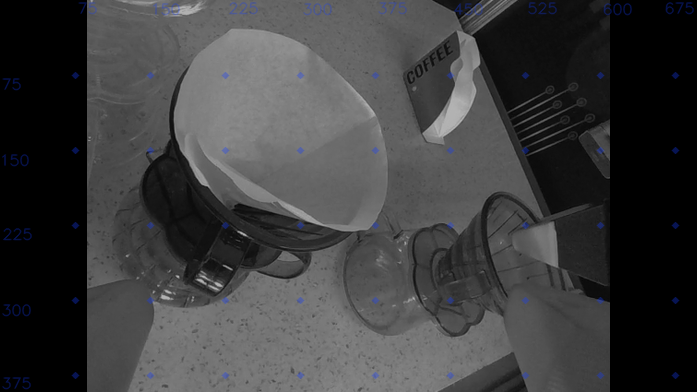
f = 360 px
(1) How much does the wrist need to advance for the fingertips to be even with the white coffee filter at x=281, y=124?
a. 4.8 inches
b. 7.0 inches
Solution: a.
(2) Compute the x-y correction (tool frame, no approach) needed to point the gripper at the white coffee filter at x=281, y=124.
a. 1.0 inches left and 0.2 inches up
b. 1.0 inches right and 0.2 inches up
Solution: a.
